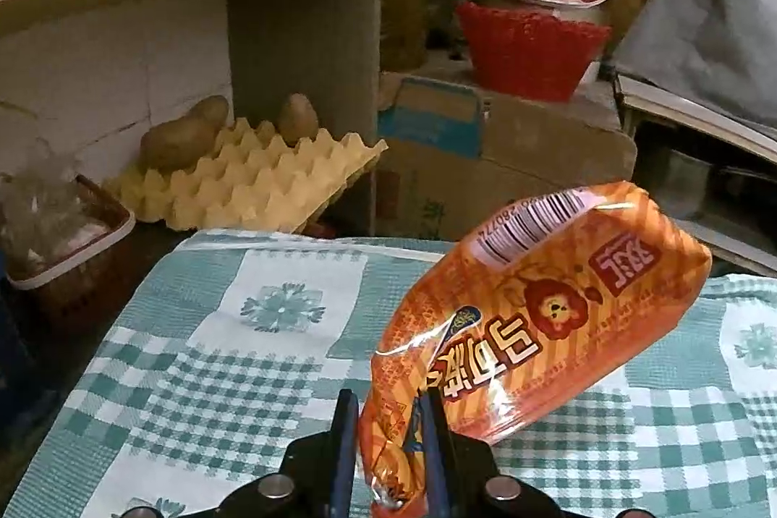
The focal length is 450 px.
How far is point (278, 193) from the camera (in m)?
0.47
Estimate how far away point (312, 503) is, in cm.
7.3
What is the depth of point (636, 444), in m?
0.18
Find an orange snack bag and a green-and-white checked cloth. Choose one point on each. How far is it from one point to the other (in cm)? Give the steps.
Orange snack bag: at (570, 281), depth ≈ 12.2 cm
Green-and-white checked cloth: at (739, 428), depth ≈ 18.2 cm
Difference across the image ≈ 16.2 cm
Depth difference = 18.2 - 12.2 = 6.0 cm
Straight-line distance = √(difference across the image² + depth difference²) = √(16.2² + 6.0²) = 17.3 cm
